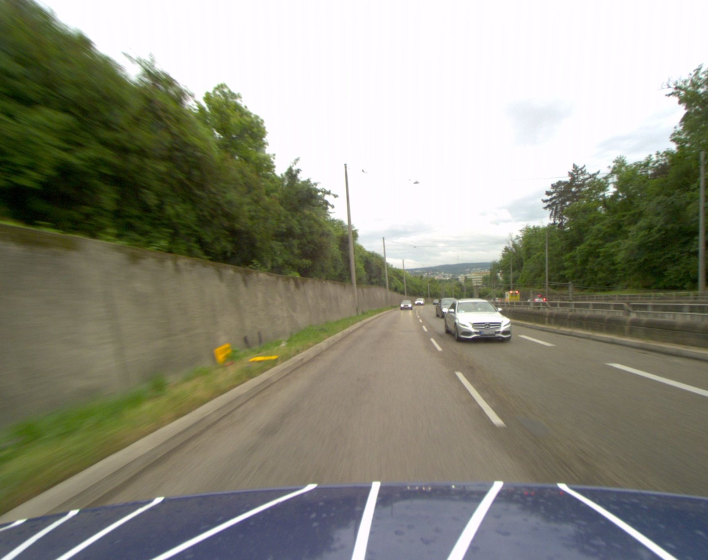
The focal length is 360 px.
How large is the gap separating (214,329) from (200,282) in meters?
1.03

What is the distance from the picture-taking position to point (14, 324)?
160 inches

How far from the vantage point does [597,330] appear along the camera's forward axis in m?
11.8

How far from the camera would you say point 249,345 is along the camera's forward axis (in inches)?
371

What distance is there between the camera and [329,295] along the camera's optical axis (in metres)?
19.5

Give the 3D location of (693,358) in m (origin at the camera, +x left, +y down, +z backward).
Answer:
(-7.70, 1.78, -7.62)

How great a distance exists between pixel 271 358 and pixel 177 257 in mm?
3972

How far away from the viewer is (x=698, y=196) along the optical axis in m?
31.4

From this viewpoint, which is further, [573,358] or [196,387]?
[573,358]

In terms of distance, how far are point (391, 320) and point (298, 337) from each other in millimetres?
13326

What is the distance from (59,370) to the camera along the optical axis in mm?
4408

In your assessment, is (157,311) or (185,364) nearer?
(157,311)

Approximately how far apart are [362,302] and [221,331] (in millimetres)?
24120

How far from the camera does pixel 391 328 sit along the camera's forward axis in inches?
752

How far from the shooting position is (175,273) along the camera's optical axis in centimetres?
694

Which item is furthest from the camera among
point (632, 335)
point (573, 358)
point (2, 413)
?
point (632, 335)

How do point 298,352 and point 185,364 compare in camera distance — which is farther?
point 298,352

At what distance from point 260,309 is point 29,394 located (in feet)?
21.4

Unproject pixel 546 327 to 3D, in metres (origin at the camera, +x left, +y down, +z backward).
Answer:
(-8.56, 2.11, -15.41)

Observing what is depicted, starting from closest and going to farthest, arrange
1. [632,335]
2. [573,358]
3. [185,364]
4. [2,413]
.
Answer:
[2,413], [185,364], [573,358], [632,335]

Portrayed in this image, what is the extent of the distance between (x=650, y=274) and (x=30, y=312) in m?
44.7

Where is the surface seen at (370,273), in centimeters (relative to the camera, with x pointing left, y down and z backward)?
(-250, -87, -5074)

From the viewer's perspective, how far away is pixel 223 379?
683cm
